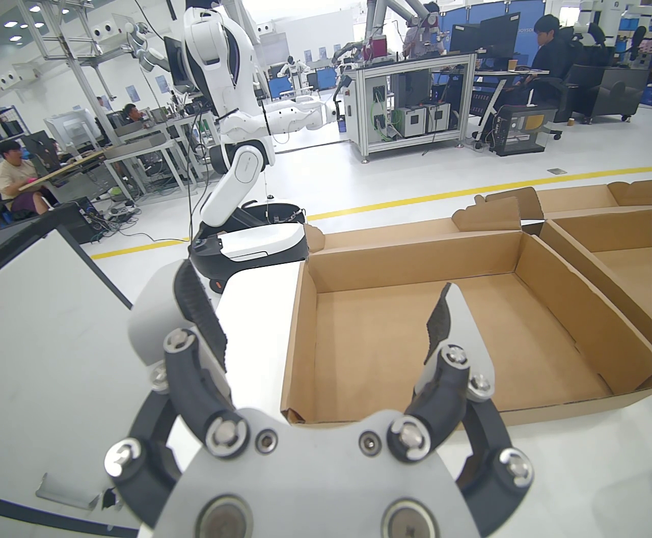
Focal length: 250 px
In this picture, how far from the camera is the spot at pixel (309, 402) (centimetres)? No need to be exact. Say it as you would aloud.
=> Twenty-four centimetres.
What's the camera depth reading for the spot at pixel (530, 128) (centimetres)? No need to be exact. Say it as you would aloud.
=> Two hundred thirty-six centimetres.
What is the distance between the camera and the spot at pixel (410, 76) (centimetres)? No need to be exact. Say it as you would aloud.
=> Two hundred seventy-three centimetres.
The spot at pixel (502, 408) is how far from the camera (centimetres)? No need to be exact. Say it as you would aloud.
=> Twenty-two centimetres.
